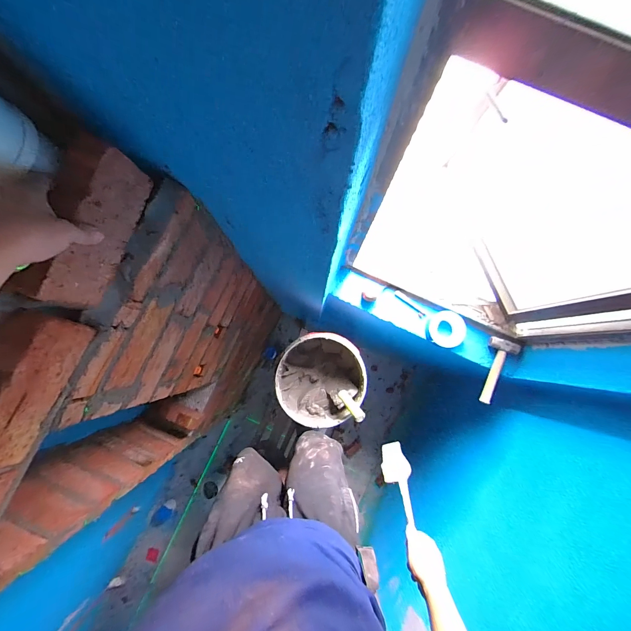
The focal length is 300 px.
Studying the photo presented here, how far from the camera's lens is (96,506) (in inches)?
29.03

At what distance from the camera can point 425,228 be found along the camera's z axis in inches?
55.49

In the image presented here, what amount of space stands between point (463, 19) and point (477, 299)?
1033 millimetres

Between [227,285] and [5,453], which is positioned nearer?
[5,453]

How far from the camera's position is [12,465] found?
0.43 metres

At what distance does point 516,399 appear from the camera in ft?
3.70

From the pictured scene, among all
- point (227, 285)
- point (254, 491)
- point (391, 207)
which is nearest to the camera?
point (254, 491)

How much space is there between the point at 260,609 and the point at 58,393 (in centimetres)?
42.0

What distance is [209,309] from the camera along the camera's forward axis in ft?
2.85

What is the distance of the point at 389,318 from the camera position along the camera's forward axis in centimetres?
114.9

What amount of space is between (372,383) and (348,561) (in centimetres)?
161.6

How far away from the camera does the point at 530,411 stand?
43.67 inches

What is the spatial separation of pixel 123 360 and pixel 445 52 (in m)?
0.69

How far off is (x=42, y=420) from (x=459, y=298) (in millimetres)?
1347

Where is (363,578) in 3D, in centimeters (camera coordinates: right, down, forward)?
(7.9, 43.2, 49.8)

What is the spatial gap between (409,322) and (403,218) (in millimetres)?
628

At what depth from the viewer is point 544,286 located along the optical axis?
88.4 centimetres

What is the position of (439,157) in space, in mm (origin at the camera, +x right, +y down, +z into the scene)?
(487, -618, 1188)

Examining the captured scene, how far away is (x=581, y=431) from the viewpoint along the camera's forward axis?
3.018 feet

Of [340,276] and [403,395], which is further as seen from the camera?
[403,395]

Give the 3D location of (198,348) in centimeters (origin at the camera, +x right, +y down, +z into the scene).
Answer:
(-36.5, 10.1, 94.2)

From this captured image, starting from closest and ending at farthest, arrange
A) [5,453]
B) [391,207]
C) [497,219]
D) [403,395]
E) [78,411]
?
[5,453] < [78,411] < [497,219] < [391,207] < [403,395]

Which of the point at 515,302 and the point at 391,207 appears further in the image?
the point at 391,207
